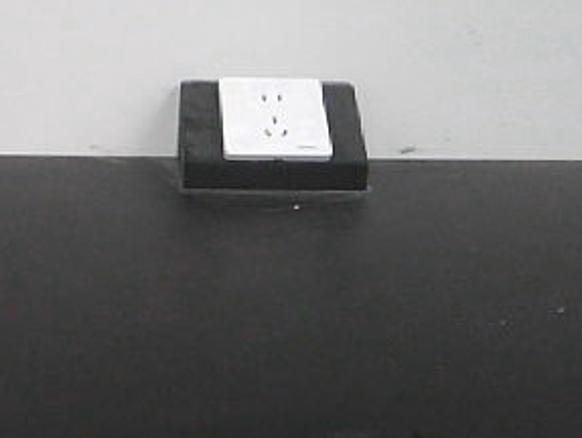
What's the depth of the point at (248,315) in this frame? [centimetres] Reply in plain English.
That's 58.6 cm.
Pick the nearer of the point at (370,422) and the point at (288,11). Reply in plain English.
Pretty sure it's the point at (370,422).
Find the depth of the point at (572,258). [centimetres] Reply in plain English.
About 71.1 cm from the camera.
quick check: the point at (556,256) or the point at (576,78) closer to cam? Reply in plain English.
It looks like the point at (556,256) is nearer.
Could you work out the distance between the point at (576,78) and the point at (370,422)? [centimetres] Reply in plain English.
Around 50.7 cm.
